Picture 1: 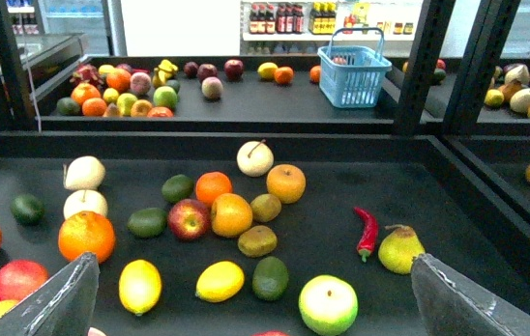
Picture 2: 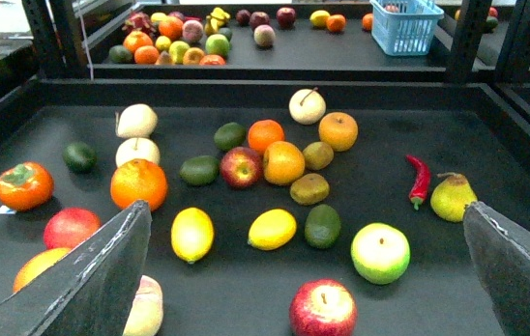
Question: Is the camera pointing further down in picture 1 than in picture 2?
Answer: No

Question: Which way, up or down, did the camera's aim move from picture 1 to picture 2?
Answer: Down

